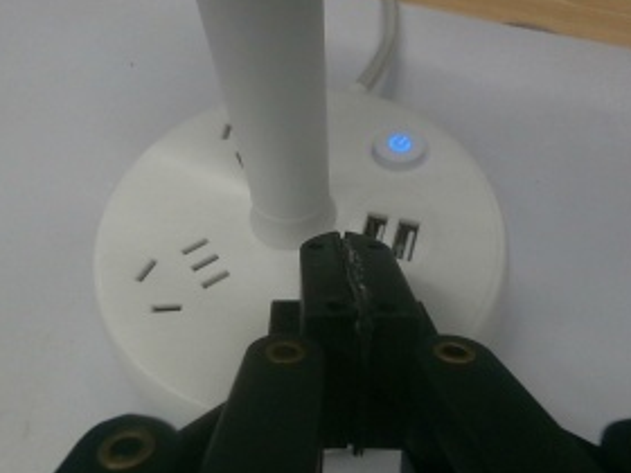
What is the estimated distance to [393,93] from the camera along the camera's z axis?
21.6 centimetres

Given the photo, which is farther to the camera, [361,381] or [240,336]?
[240,336]

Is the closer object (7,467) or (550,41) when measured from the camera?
(7,467)

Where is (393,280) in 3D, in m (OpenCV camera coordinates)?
(0.013, 0.008, 0.086)

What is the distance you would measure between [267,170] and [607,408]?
0.112 meters

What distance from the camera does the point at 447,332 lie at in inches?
4.64

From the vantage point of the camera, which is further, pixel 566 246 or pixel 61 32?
pixel 61 32

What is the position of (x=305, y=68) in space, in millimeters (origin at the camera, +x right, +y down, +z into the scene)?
(-2, -32, 94)

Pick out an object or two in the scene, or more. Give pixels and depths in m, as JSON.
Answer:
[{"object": "lamp stem", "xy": [267, 104], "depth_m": 0.098}, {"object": "power button", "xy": [400, 149], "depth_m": 0.150}]

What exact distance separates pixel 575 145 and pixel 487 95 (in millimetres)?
41

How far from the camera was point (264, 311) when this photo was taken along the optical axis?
0.122 meters

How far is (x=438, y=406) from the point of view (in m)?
0.063

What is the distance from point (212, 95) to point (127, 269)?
113 millimetres

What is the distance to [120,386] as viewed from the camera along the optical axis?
0.465ft

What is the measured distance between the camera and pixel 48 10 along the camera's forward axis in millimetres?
269

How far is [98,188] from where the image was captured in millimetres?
189

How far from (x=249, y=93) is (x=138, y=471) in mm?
70

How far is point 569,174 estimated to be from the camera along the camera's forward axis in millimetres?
185
